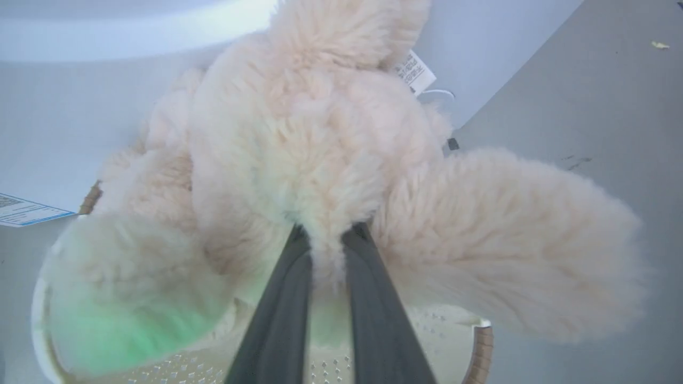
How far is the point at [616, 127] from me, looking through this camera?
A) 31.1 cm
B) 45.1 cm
B
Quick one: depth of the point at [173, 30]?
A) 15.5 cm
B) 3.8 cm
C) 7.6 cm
A
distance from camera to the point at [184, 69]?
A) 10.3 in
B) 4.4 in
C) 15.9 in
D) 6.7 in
D
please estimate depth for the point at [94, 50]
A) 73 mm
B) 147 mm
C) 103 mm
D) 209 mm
B
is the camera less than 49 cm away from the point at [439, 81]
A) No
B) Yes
B
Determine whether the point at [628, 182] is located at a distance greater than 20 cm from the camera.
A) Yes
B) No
A
